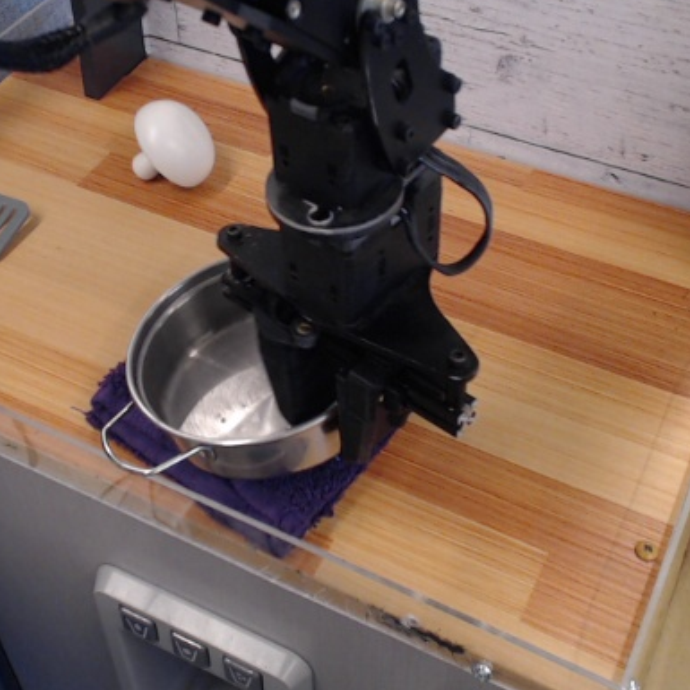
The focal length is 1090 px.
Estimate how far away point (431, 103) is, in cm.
29.7
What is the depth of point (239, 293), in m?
0.38
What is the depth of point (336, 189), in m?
0.30
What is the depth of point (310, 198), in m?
0.31
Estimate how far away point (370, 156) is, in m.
0.30
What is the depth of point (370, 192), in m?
0.31
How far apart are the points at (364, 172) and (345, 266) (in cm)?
3.1
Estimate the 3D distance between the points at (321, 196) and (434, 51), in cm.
5.1
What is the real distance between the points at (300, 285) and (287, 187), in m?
0.04
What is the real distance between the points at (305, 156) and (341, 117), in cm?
2.2
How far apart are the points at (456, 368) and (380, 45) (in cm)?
10.4
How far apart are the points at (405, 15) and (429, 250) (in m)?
0.10
